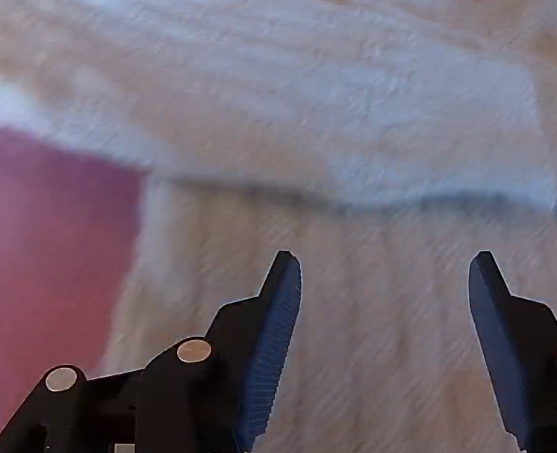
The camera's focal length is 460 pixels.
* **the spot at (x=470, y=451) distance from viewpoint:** 12.8 cm
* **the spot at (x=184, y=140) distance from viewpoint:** 16.5 cm
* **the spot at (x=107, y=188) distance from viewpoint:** 15.7 cm
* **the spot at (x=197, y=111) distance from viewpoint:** 17.2 cm
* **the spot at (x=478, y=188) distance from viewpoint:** 17.9 cm
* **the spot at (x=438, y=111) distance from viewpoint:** 19.5 cm
